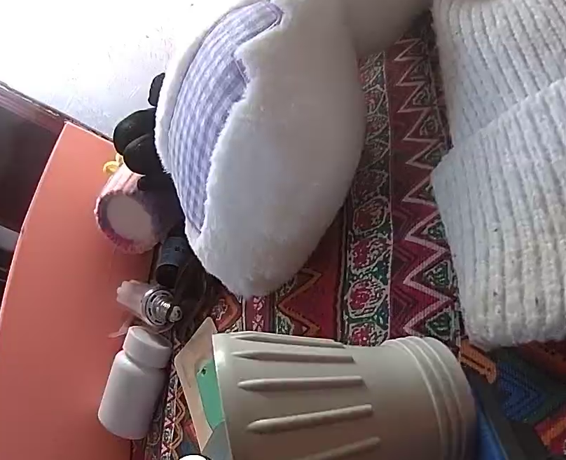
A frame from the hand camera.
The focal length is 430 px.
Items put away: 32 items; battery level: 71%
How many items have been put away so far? 32 items
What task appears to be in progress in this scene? Possibly sorting or tidying household items
Depth of the point at (195,44) from the viewer? Use a full sentence. The range from the camera to the point at (195,44) is 18.1 cm.
What's the range from the camera to the point at (429,189)? Tell me briefly. The point at (429,189) is at a depth of 16.9 cm.
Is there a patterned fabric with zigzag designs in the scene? Yes, there is.
How far from the camera would you say the spot at (334,436) is? Use a full sentence. The camera is separated from the spot at (334,436) by 8.2 cm.
Camera distance of the point at (423,410)? Use a full sentence. In camera coordinates, the point at (423,410) has a depth of 8.9 cm.
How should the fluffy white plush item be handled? Grip it gently and keep it clean.
